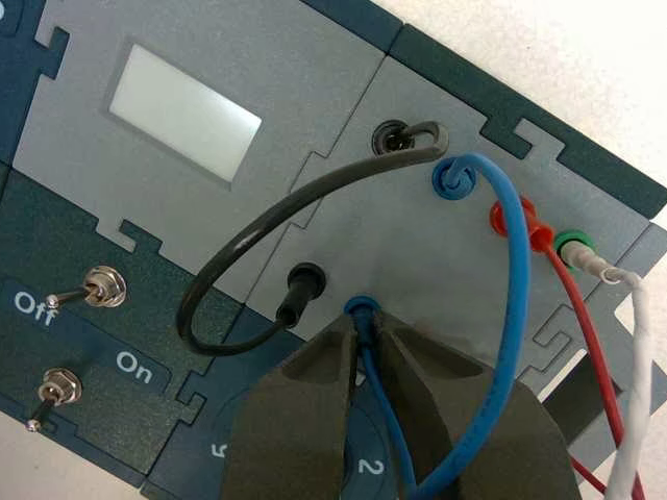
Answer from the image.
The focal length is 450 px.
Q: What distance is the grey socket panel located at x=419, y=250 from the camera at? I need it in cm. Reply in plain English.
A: Its depth is about 15.1 cm.
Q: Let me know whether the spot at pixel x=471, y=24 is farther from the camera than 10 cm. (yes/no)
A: yes
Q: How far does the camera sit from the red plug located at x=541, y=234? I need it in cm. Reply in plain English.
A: That's 11.5 cm.
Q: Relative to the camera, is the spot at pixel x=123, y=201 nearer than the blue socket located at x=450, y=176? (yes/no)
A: no
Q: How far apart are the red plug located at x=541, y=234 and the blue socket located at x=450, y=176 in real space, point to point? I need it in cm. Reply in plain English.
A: About 3.4 cm apart.
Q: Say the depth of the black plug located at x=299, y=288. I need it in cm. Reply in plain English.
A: 14.4 cm, roughly.
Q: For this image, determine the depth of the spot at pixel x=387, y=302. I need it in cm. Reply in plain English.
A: Somewhere near 15.7 cm.
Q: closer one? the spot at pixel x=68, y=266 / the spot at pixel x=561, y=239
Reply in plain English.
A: It looks like the spot at pixel x=561, y=239 is nearer.
